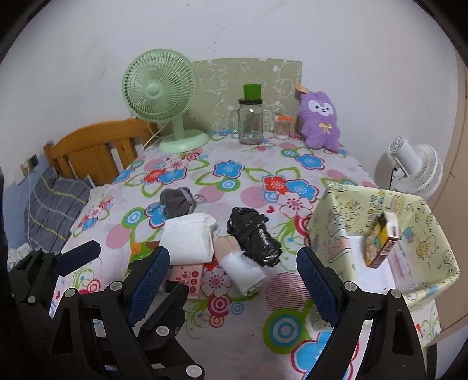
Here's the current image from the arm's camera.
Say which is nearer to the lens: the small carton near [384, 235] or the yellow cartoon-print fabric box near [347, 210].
the small carton
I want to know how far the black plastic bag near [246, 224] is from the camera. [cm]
24.4 cm
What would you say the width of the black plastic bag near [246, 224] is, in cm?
4.3 cm
